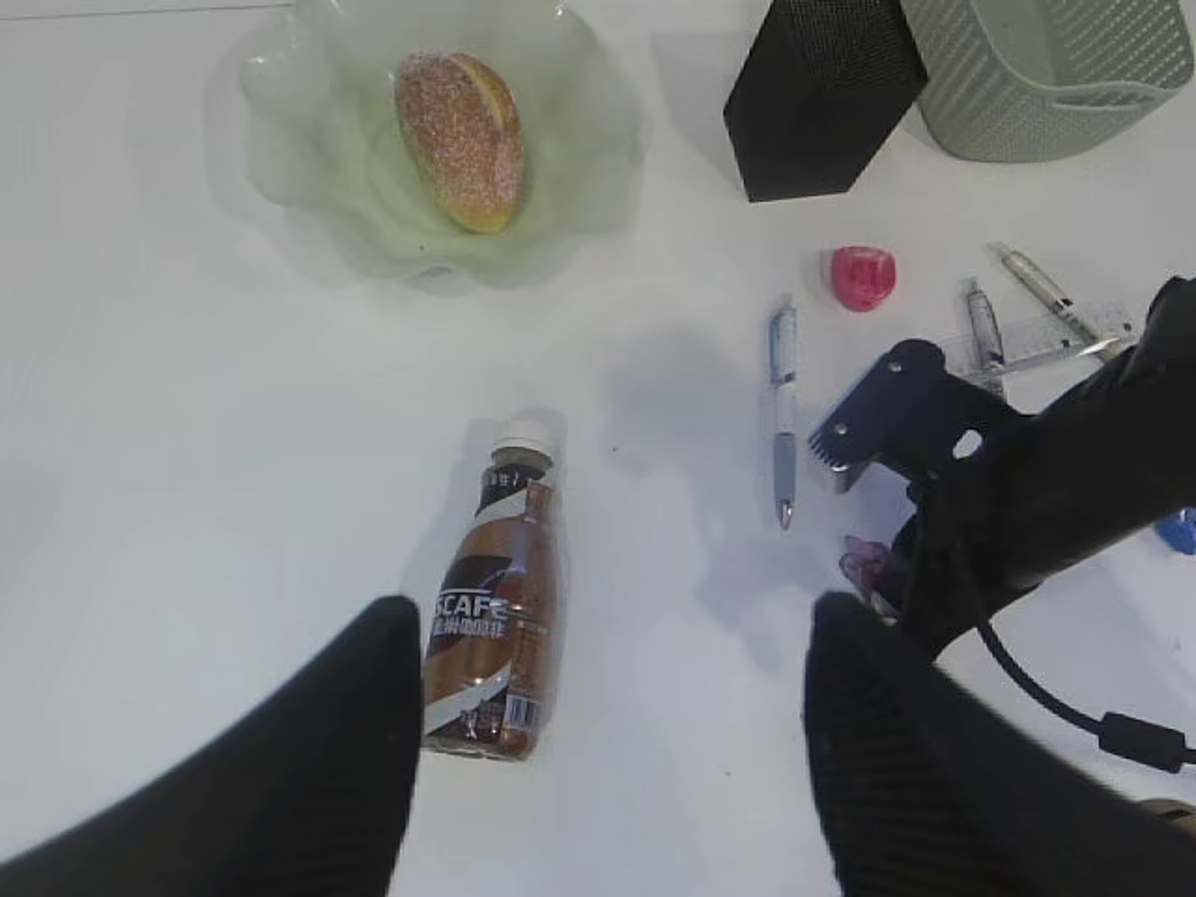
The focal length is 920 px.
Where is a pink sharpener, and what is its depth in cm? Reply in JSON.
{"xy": [860, 279], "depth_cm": 56.9}
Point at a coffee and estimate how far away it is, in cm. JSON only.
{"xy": [496, 619], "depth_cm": 41.9}
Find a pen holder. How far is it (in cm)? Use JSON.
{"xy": [821, 85], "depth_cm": 49.5}
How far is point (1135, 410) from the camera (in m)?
0.296
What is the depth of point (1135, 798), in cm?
50.5
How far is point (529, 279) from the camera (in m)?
0.547
